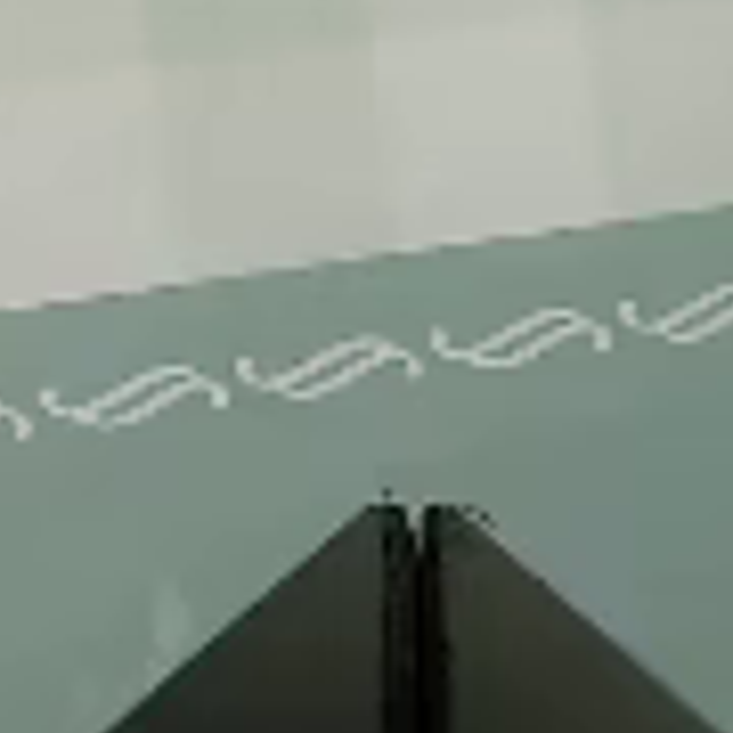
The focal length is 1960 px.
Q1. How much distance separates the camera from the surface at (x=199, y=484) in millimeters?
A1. about 350 mm

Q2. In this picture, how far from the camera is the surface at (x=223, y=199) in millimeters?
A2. about 347 mm

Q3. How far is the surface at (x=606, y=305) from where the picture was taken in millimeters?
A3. about 352 mm

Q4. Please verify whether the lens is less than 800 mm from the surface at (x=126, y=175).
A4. yes

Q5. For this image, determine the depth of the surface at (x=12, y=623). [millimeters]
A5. about 348 mm

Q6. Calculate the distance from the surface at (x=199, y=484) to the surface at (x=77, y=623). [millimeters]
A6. about 32 mm

